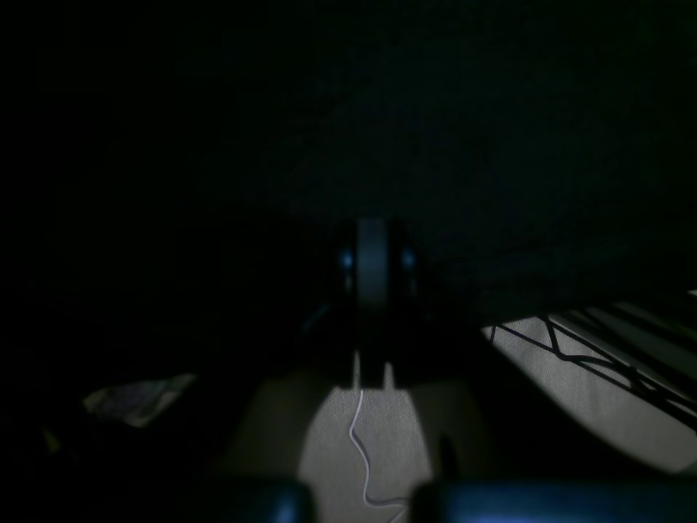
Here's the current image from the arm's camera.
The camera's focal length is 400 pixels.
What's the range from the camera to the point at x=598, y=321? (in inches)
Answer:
Estimated at 13.2 in.
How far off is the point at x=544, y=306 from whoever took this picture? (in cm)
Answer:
I'd say 15.0 cm.
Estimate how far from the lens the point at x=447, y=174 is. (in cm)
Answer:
I'd estimate 13.6 cm.
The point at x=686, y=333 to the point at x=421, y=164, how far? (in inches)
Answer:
About 10.9 in.
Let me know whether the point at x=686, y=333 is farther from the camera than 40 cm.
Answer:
No
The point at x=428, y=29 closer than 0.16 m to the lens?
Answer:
Yes
